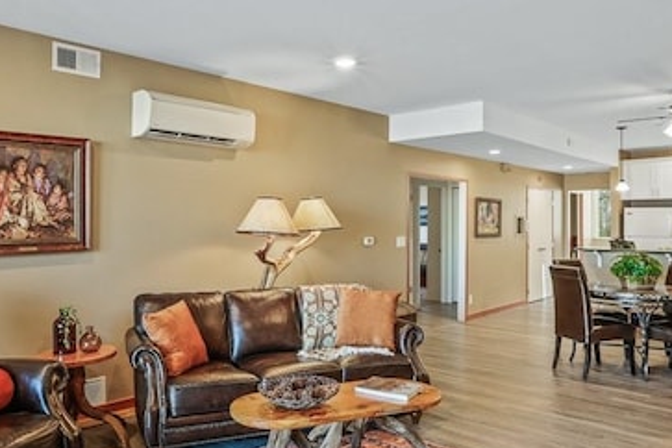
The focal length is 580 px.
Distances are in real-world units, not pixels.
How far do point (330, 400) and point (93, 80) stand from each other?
2.65 meters

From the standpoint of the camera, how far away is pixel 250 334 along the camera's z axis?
3.97 metres

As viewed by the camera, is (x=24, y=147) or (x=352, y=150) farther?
(x=352, y=150)

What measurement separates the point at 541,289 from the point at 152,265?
24.9 feet

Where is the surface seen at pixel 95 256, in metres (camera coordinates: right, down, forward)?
(-1.67, 0.22, 3.87)

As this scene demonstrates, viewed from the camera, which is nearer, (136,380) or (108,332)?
(136,380)

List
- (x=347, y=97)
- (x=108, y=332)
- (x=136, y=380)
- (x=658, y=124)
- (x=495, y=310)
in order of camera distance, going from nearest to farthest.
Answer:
(x=136, y=380) → (x=108, y=332) → (x=347, y=97) → (x=658, y=124) → (x=495, y=310)

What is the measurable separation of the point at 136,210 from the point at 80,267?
1.91 ft

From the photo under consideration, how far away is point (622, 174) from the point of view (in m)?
9.54

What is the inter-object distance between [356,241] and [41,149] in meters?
3.37

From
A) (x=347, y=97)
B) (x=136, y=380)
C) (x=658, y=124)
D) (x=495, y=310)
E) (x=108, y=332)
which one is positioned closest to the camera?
(x=136, y=380)

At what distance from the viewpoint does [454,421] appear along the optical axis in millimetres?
4011

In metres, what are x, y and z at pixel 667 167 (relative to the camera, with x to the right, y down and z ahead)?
(4.87, -0.83, 9.23)

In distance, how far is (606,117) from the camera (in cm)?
656

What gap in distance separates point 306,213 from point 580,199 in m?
7.96

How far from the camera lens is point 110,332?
3953 millimetres

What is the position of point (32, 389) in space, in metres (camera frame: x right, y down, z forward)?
(-1.49, 0.81, 2.72)

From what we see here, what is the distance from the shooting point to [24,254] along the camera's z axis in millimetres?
3484

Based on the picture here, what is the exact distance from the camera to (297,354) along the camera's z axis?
3.92 metres

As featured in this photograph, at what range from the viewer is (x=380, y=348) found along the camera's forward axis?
13.3ft

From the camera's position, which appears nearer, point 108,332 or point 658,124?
point 108,332

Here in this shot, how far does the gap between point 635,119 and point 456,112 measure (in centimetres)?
220

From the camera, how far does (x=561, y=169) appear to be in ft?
31.9
